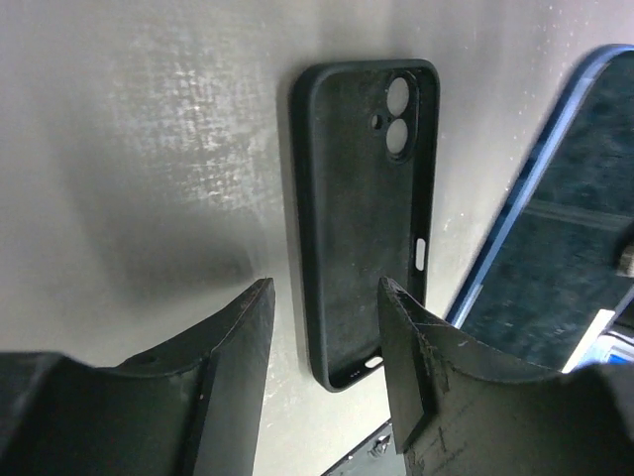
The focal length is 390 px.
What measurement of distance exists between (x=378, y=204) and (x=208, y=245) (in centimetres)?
8.5

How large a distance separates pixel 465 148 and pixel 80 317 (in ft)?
0.67

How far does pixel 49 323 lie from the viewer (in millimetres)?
111

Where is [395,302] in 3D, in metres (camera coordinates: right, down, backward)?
(0.022, 0.019, -0.114)

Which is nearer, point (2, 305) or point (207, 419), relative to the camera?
point (207, 419)

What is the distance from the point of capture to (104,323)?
0.398ft

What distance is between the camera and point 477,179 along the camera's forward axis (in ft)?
0.80

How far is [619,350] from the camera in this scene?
1.342 ft

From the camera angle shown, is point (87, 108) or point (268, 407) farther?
point (268, 407)

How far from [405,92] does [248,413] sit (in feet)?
0.48

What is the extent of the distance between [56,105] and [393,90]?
129 millimetres

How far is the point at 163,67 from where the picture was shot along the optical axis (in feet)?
0.36

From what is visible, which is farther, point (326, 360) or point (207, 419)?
point (326, 360)

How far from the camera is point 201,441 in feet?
0.22

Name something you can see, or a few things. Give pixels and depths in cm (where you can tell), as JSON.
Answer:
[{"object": "case", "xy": [367, 219], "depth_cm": 18.3}, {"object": "phone", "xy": [565, 249]}]

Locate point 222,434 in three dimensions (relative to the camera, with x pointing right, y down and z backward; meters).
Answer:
(-0.021, 0.040, -0.079)

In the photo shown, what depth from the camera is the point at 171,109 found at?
0.12 metres

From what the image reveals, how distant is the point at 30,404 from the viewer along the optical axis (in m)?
0.03
